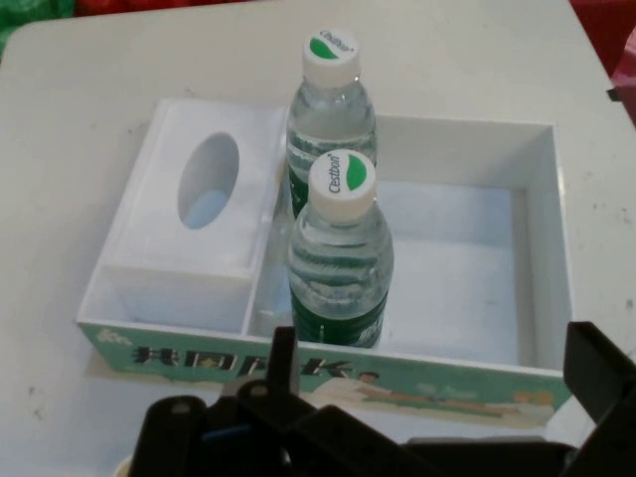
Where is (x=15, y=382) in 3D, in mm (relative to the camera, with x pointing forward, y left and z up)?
(434, 217, -103)

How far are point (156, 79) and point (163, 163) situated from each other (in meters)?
0.203

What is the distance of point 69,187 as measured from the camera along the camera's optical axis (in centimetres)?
53.1

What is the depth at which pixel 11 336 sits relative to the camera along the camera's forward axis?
1.491 ft

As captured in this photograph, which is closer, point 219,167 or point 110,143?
point 219,167

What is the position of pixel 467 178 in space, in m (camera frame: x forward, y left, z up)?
(0.505, -0.125, 0.050)

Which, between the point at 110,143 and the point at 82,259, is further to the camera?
the point at 110,143

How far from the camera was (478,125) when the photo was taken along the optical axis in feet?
1.502

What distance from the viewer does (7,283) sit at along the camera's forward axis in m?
0.480

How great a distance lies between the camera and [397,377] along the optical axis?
0.371 meters

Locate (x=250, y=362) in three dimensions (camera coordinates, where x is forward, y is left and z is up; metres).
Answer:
(0.383, 0.043, -0.079)

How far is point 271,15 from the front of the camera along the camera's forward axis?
2.134ft

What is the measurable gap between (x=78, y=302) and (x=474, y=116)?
1.236 ft

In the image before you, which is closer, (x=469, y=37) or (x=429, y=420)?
(x=429, y=420)

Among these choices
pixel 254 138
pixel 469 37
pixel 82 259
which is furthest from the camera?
pixel 469 37

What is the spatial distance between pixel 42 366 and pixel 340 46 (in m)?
0.311

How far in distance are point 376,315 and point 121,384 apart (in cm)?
19.7

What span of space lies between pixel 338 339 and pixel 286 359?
0.705ft

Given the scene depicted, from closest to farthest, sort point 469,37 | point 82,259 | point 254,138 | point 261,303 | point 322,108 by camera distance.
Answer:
point 322,108
point 261,303
point 254,138
point 82,259
point 469,37

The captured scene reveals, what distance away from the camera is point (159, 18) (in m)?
0.657

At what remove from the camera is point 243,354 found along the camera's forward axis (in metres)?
0.374

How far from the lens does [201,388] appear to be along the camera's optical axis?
1.393 feet

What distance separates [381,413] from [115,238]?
214mm
